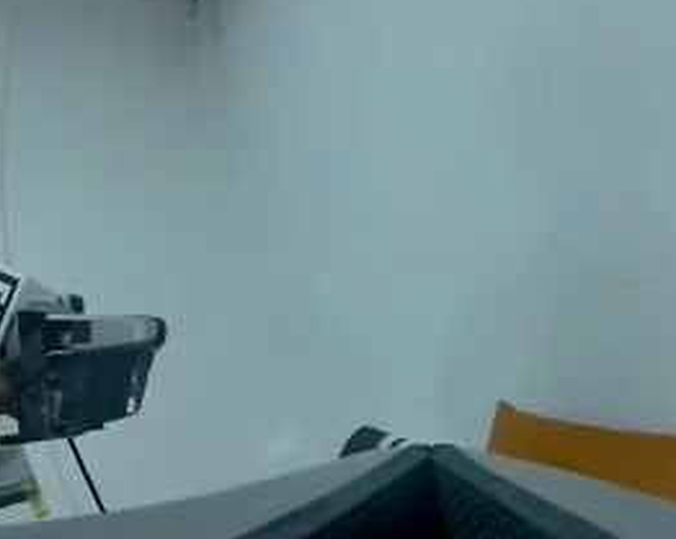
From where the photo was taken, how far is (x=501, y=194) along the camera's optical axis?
0.59m

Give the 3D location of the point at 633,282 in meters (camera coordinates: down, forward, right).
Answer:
(0.018, 0.424, 0.392)

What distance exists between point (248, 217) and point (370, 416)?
2.684 feet

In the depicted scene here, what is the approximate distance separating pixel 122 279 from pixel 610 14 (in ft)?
5.50

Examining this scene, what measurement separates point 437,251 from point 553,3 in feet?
1.55

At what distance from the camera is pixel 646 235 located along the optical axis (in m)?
0.40

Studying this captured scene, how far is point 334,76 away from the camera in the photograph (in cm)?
93.3

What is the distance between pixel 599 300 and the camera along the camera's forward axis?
0.47 meters

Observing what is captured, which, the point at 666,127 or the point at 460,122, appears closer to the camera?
the point at 666,127

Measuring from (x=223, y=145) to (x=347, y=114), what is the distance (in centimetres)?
84.6

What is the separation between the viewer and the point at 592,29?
421 millimetres

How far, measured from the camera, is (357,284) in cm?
93.5

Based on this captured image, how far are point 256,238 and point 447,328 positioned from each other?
84.8cm

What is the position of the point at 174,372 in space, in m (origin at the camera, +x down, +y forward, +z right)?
(0.402, 1.539, -0.659)

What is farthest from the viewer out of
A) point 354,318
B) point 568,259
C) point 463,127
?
point 354,318

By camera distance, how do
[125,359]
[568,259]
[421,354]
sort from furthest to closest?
[421,354]
[568,259]
[125,359]

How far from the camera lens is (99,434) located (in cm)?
138.3

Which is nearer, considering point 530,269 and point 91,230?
point 530,269

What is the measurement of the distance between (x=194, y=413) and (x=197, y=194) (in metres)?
0.89

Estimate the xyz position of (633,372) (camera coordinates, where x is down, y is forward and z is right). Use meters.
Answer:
(0.149, 0.430, 0.403)

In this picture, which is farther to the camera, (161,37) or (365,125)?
(161,37)

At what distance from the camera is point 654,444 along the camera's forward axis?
1.275ft

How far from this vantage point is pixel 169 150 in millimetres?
1626
